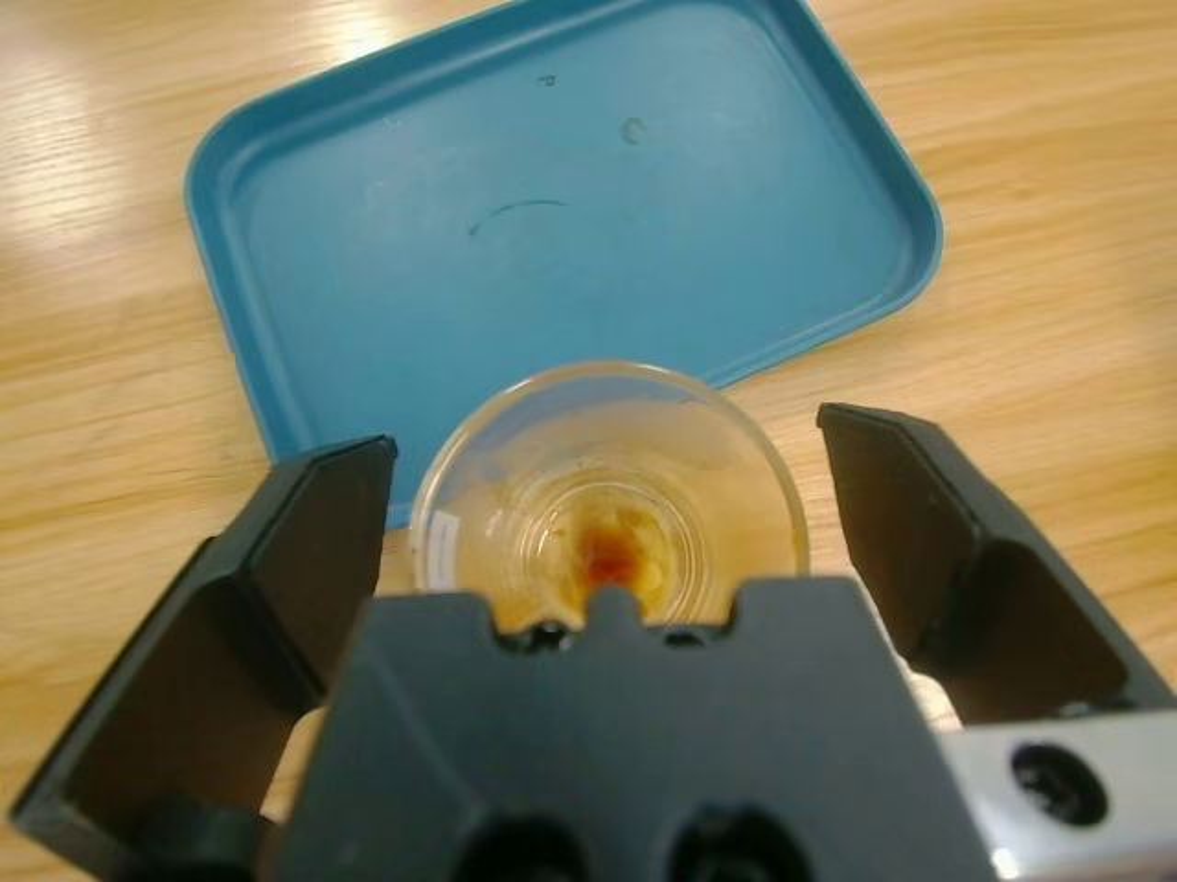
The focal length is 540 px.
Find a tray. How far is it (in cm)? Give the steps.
Position in the image: (541, 184)
Opposite edges: (236, 353), (857, 84)
Size in pixels = sqrt((857 - 236)^2 + (353 - 84)^2) = 677 px
True size: about 24.2 cm
Depth = focal length * true size / size in pixels = 540 * 24.2 / 677 = 19.3 cm
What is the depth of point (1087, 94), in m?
0.21
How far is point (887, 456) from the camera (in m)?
0.09
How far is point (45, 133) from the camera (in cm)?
21.2
